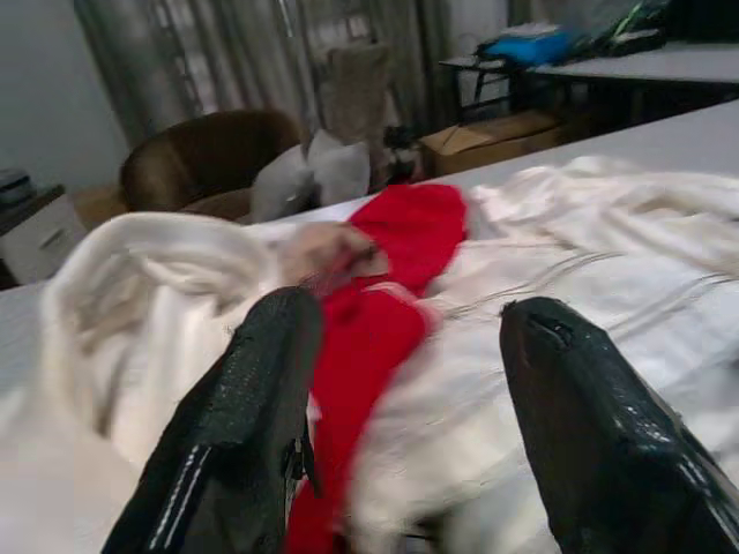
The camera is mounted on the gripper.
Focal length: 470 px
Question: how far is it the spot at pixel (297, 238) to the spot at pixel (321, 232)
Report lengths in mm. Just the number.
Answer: 12

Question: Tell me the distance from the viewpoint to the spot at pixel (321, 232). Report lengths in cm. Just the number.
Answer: 22.8

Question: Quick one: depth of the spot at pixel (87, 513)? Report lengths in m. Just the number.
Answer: 0.113

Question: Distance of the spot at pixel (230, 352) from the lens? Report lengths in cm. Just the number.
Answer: 7.3

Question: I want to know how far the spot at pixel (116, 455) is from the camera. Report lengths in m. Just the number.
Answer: 0.129

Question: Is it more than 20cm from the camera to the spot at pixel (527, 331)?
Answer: No.

